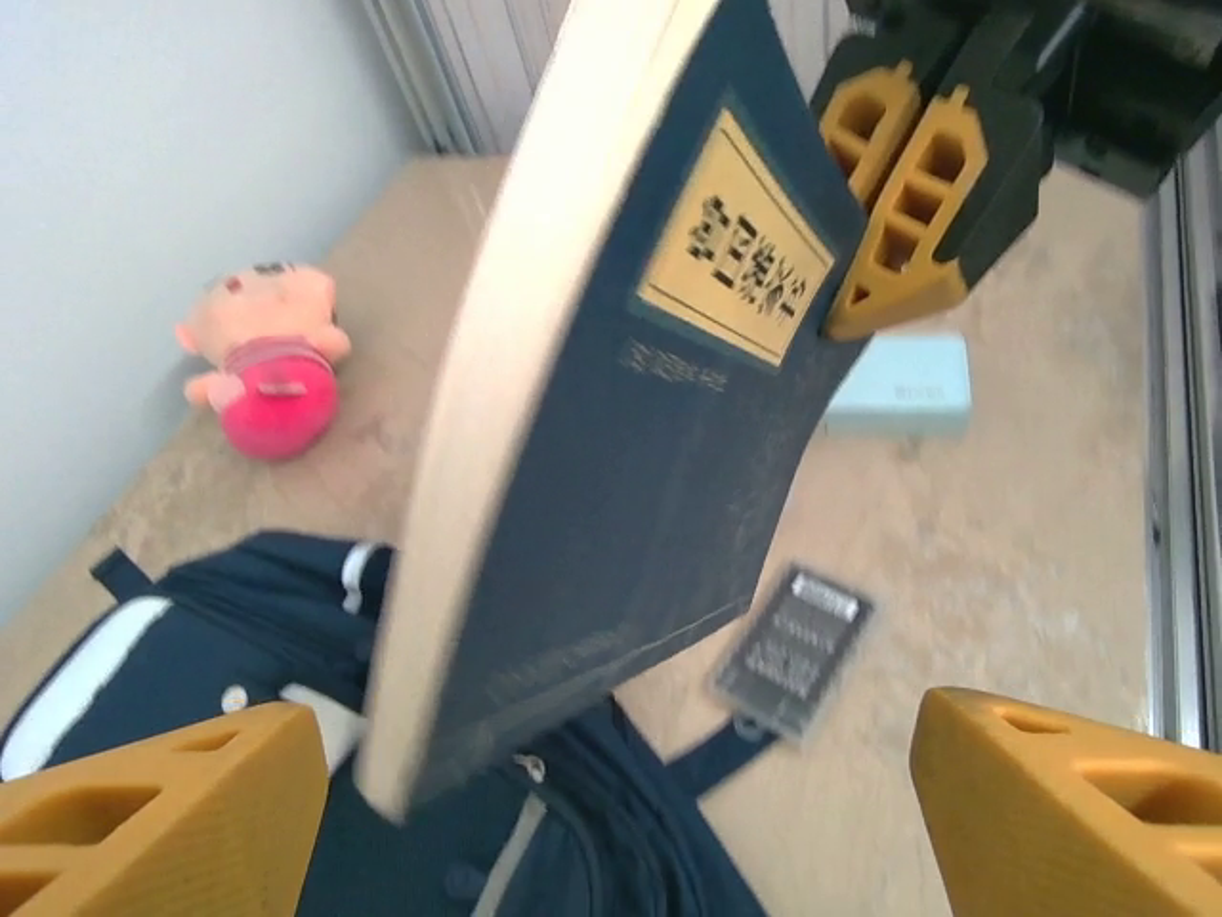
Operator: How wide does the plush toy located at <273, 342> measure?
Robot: Probably around 12.1 centimeters.
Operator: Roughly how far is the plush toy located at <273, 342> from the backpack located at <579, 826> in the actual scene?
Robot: The distance is about 42.3 centimeters.
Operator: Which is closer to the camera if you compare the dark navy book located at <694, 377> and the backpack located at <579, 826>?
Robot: The dark navy book is nearer the lens.
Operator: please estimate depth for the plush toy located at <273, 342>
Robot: I'd estimate 56.0 centimeters.
